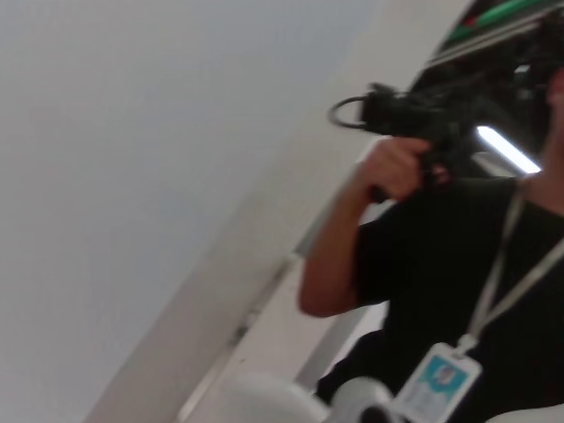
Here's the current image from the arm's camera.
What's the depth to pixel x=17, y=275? 62.6 centimeters
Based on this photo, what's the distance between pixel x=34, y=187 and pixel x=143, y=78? 15.0 centimeters
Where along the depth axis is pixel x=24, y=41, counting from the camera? 60.6 centimeters
